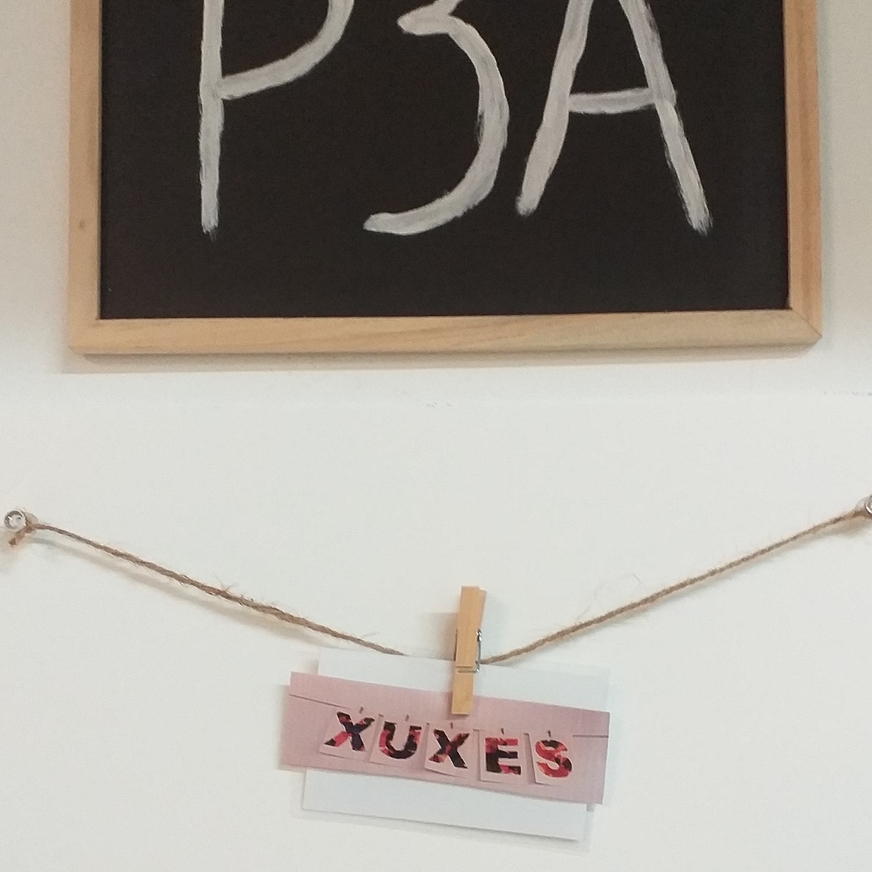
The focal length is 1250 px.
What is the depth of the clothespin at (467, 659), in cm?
66.4
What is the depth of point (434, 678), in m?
0.660
